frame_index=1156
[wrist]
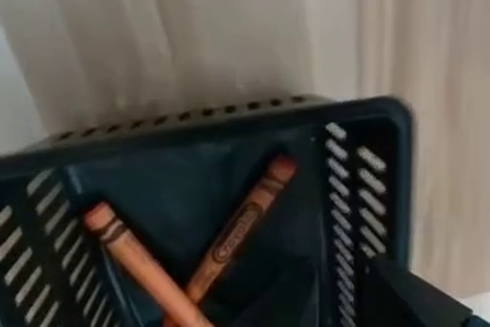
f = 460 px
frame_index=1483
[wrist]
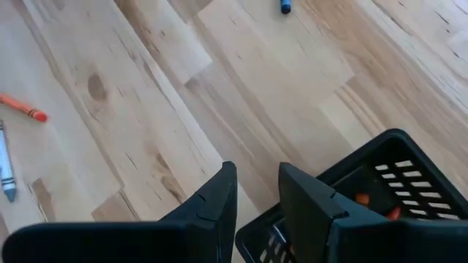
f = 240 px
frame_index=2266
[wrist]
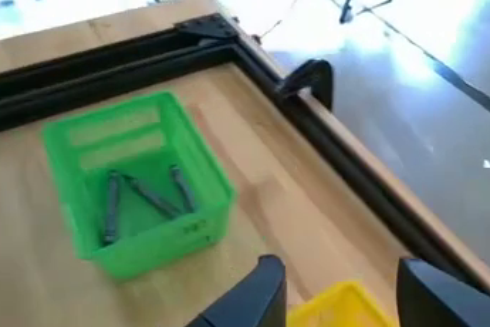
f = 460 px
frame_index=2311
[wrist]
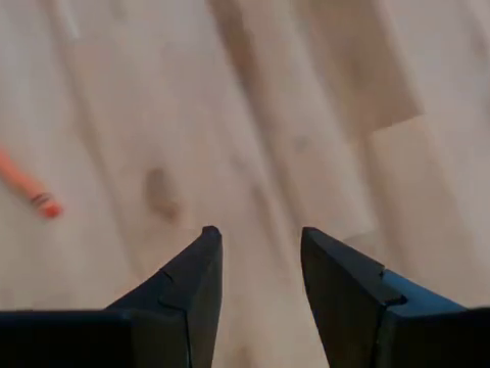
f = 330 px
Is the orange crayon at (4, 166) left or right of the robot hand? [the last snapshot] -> left
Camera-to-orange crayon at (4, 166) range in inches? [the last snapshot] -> approx. 7.9 in
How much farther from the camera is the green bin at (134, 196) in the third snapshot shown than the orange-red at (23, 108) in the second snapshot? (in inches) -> 6.2 in
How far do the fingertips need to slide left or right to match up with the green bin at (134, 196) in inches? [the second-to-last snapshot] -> 6.3 in left
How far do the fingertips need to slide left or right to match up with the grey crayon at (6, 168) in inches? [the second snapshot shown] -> 9.7 in left
